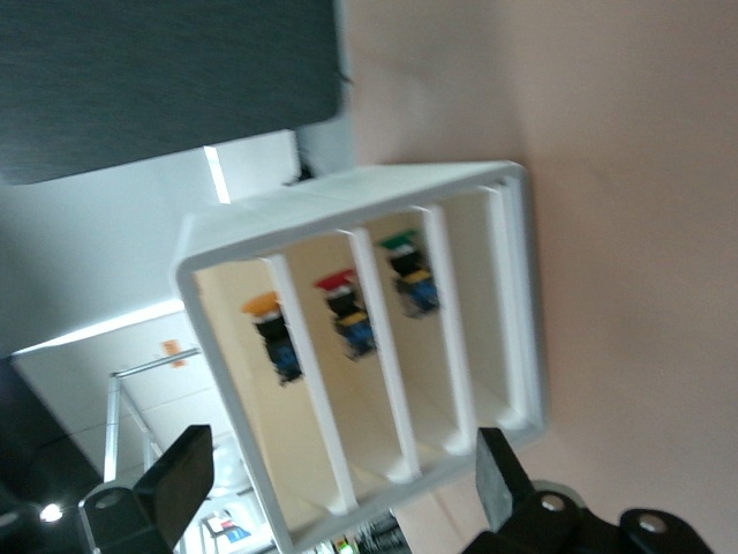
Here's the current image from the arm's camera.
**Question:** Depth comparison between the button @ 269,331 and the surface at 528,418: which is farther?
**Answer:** the surface at 528,418

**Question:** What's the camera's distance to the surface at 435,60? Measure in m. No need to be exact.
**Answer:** about 0.46 metres

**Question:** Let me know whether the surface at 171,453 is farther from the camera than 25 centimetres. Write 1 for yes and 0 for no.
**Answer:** 0

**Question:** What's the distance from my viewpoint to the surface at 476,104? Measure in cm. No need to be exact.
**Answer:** about 42 centimetres

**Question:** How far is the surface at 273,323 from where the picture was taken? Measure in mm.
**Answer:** about 383 millimetres

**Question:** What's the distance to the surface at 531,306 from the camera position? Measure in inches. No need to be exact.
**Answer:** about 17 inches

